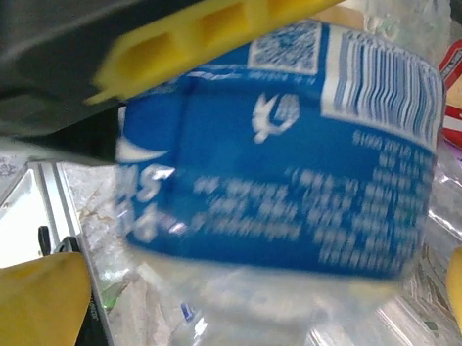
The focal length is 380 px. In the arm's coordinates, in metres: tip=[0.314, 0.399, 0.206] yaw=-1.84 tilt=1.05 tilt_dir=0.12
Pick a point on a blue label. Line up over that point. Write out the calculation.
Blue label: pixel (284, 155)
Going straight down, the gripper lands at: (438, 300)
Gap right in the image ≈ 0.024 m, after correcting for the viewing angle (in raw pixels, the point is left of the landing spot)
Gap up in the image ≈ 0.013 m
Image right, in the arm's axes = (cos(yaw), sin(yaw)) = (cos(-1.84), sin(-1.84)) = (-0.266, -0.964)
Image up, in the arm's axes = (-sin(yaw), cos(yaw)) = (0.964, -0.266)
Move = gap right * image right + gap up * image up = 0.024 * (-0.266, -0.964) + 0.013 * (0.964, -0.266) = (0.006, -0.027) m
Goal = tip + move = (0.314, 0.399) + (0.006, -0.027) = (0.320, 0.372) m
Length of the move = sqrt(0.006^2 + (-0.027)^2) = 0.028 m
Already lined up (within 0.02 m)? 0.028 >= 0.02, so no
